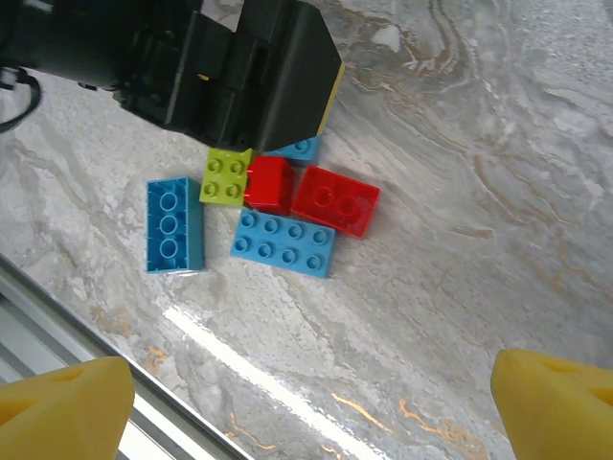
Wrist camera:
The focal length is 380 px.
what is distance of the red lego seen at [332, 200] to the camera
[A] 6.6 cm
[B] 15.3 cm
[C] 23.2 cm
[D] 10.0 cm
C
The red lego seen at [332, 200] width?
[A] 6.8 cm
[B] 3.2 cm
B
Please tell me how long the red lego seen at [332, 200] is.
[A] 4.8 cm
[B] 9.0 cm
A
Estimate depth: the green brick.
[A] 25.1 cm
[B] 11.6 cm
A
